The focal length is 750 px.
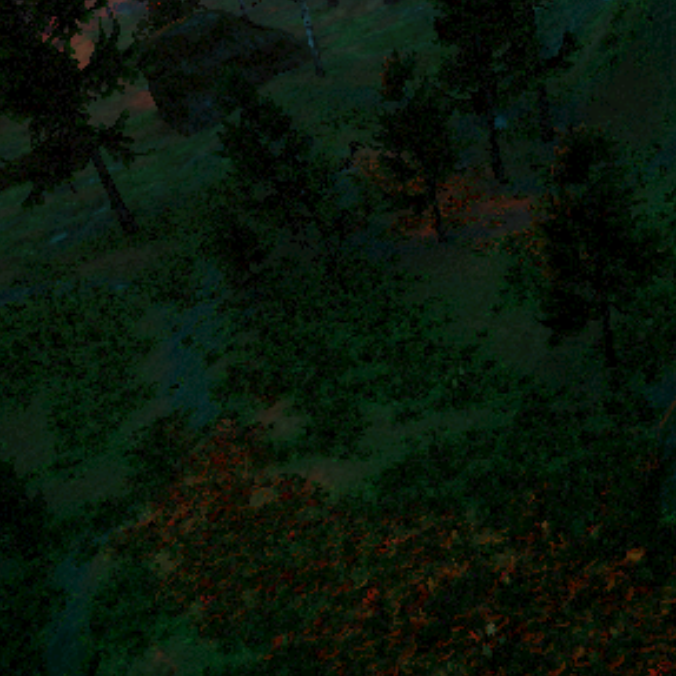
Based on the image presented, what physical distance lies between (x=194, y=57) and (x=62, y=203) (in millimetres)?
10272

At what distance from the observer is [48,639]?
17.2 metres

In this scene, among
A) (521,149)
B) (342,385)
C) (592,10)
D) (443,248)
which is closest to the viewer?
(342,385)

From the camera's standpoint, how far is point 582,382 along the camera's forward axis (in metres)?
19.2

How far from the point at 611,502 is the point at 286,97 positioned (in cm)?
3253

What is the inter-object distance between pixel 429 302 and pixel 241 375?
6549 millimetres

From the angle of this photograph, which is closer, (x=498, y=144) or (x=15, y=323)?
(x=498, y=144)

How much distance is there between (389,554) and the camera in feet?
49.6

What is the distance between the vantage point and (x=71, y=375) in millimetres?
30723

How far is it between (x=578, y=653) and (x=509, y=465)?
22.3ft

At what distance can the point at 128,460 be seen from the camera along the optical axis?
24.8 m

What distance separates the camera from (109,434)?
26696 millimetres

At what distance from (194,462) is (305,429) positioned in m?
3.45

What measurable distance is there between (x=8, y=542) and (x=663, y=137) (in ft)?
86.1

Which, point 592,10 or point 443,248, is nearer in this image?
point 443,248

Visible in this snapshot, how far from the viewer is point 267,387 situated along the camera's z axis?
24285 millimetres

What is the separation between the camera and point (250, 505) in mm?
18797

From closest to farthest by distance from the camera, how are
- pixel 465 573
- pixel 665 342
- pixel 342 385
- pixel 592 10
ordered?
pixel 465 573 < pixel 665 342 < pixel 342 385 < pixel 592 10

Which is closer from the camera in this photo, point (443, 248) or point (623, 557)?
point (623, 557)

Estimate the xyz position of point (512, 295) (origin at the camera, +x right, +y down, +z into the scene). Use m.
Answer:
(5.58, -1.25, 23.98)

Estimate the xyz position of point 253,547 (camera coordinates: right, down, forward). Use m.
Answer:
(-1.88, 4.78, 16.92)

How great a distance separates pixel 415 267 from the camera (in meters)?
27.1

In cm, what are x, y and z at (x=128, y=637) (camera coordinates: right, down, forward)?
(-426, 617, 1540)
